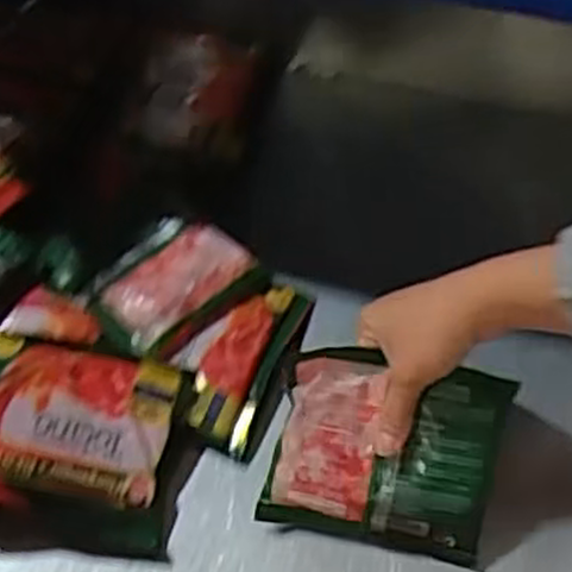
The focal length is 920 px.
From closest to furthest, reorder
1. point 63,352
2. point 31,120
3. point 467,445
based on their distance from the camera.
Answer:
1. point 467,445
2. point 63,352
3. point 31,120

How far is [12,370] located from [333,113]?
0.364m

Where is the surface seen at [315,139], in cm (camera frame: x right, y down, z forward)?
(2.5, -12.6, 80.9)

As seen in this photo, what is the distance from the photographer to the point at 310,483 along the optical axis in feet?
1.989

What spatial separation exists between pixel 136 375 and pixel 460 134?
357 mm

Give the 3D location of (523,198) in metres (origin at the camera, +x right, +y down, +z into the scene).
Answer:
(0.201, -0.074, 0.796)

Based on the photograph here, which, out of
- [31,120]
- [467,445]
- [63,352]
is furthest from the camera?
[31,120]

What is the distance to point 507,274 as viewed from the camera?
521mm

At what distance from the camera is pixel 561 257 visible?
0.501 m

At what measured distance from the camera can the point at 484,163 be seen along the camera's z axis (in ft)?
2.616

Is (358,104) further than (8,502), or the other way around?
(358,104)

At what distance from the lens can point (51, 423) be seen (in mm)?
623

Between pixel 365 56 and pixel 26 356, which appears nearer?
pixel 26 356

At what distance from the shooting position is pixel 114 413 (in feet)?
2.093

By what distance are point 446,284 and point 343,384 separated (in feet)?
0.321

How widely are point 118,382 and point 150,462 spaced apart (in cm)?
6.1

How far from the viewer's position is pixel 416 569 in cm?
61.6

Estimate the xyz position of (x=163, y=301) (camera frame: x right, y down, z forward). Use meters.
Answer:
(-0.093, 0.012, 0.696)

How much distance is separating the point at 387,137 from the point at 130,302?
0.901 ft

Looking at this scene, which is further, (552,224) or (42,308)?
(552,224)

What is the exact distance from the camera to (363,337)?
0.597 m

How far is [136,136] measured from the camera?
30.31 inches

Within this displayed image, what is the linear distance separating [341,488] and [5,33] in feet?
1.658
